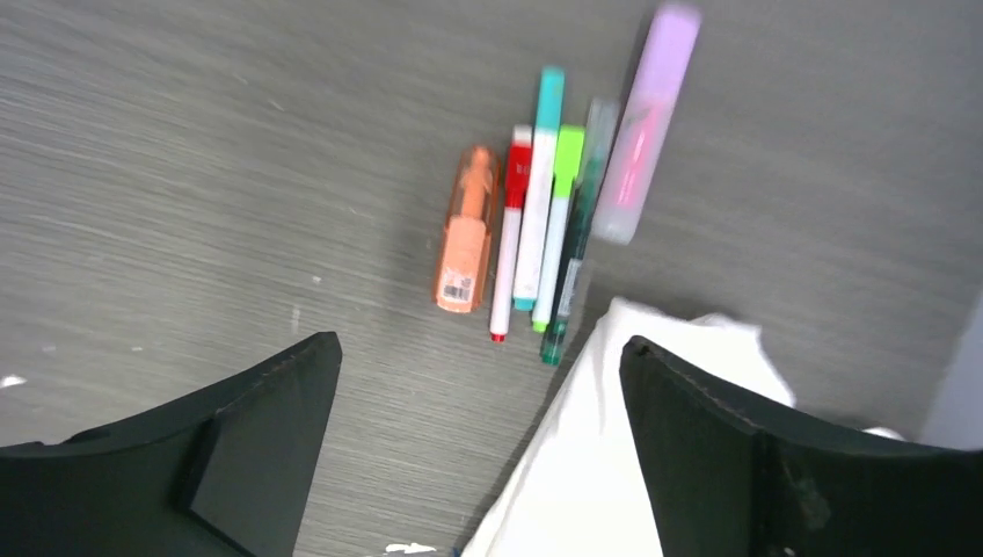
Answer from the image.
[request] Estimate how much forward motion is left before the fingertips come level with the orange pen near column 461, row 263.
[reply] Approx. 9.2cm
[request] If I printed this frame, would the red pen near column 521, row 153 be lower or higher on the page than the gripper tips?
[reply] Higher
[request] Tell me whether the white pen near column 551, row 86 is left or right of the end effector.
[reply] Right
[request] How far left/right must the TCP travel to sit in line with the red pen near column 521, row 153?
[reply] Right 2.1cm
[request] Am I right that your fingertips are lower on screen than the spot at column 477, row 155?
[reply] Yes
